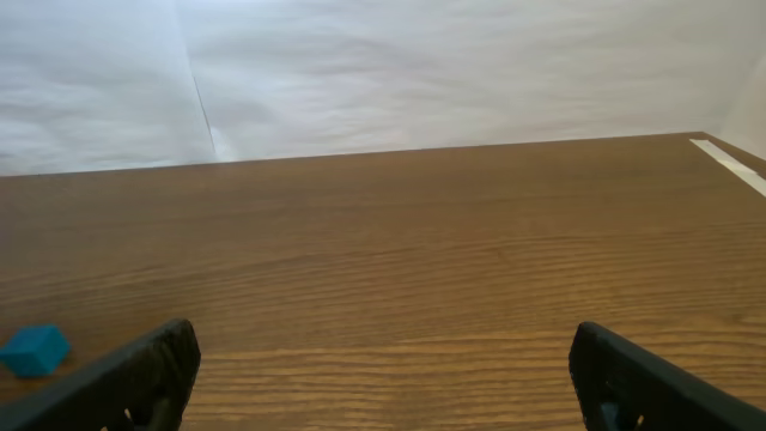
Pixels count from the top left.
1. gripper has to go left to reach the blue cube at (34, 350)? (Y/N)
Y.
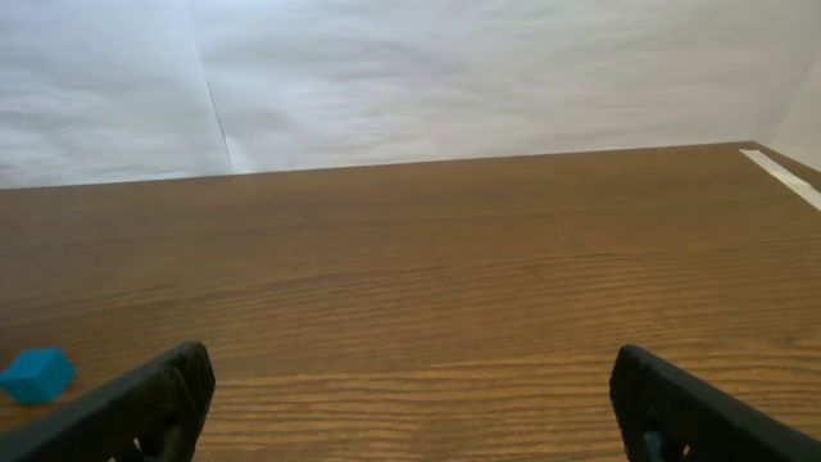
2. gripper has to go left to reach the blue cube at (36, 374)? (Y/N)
Y.
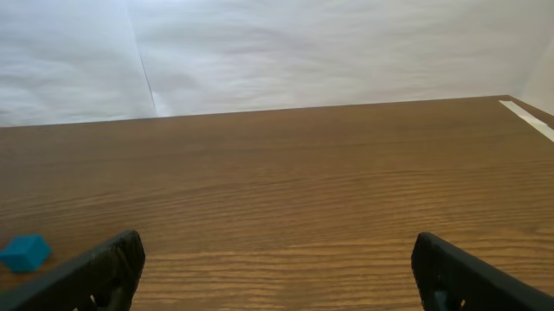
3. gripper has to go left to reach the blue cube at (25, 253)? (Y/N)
Y.
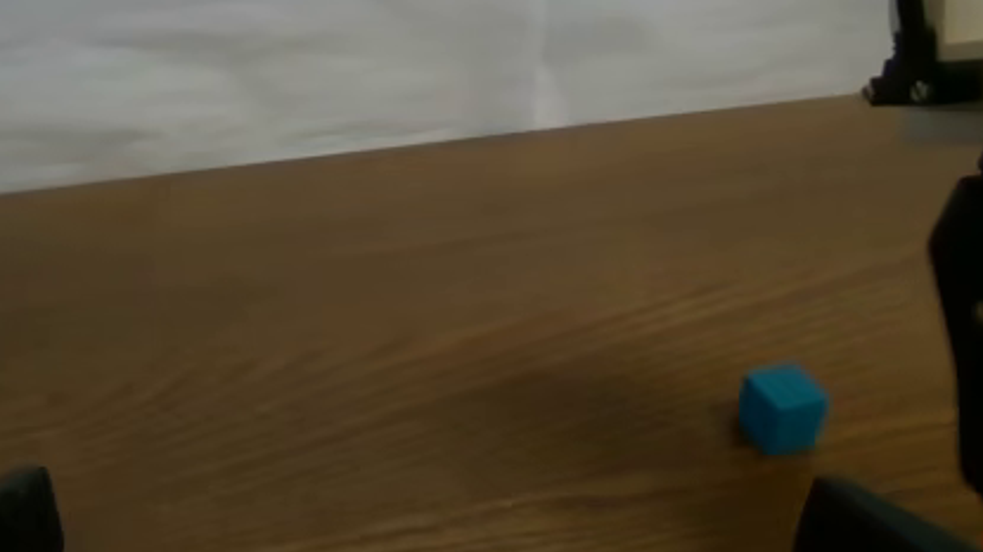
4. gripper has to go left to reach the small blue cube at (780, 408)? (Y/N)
N.
